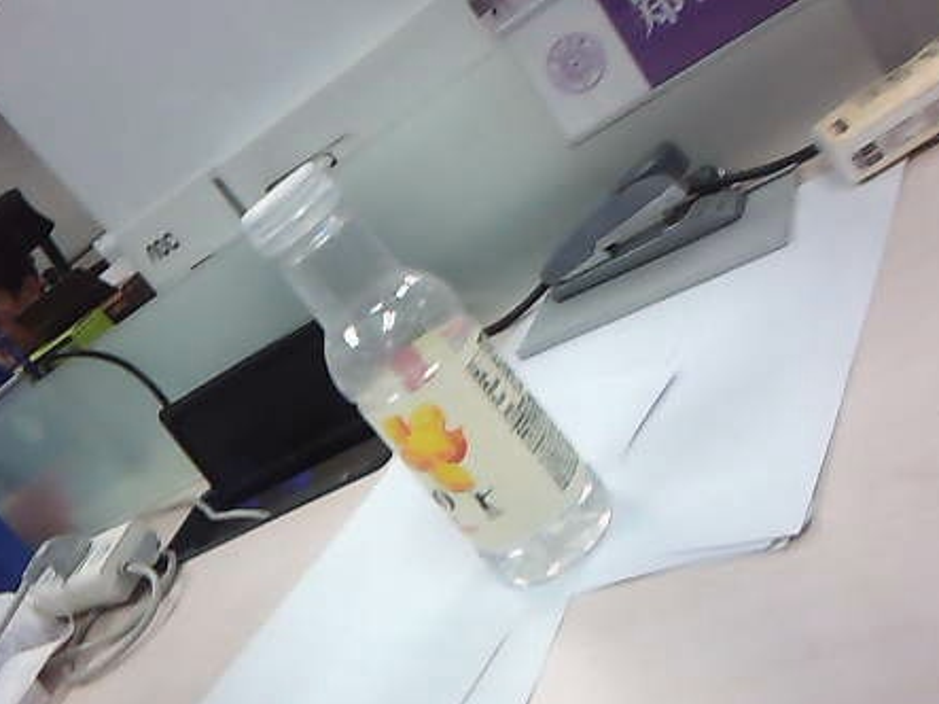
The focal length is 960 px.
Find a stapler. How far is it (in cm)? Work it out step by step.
Pixel: (653, 213)
Edge pixels: (619, 185), (654, 260)
Apparent size = sqrt((654 - 619)^2 + (260 - 185)^2) = 83 px
Real size: about 5.3 cm
Distance from the camera = focal length * real size / apparent size = 960 * 5.3 / 83 = 61.3 cm
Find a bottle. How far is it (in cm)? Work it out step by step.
Pixel: (414, 361)
Edge pixels: (271, 193), (580, 556)
Apparent size = sqrt((580 - 271)^2 + (556 - 193)^2) = 477 px
Real size: about 20.2 cm
Distance from the camera = focal length * real size / apparent size = 960 * 20.2 / 477 = 40.7 cm
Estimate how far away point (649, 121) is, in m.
0.617
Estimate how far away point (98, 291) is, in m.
1.201
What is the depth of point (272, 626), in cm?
57.2
